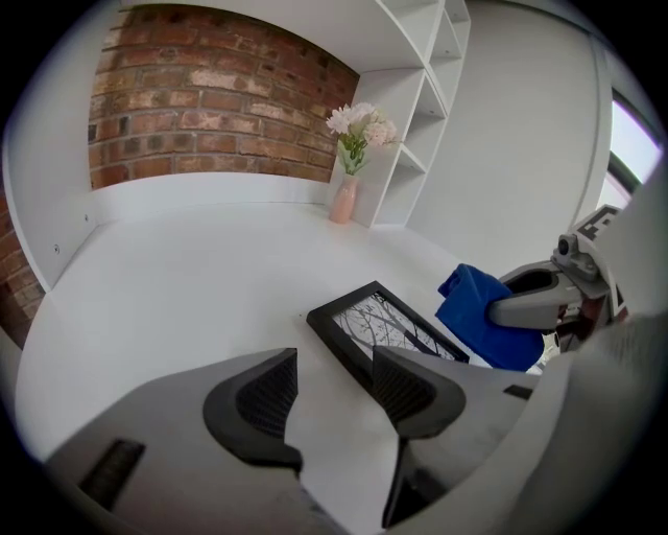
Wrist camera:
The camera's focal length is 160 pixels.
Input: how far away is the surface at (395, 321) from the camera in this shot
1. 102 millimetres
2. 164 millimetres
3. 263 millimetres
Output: 2
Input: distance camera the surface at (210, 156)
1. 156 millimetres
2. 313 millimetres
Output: 2
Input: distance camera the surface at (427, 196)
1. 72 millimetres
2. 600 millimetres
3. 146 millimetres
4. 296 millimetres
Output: 2
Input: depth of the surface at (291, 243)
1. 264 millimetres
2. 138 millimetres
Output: 1
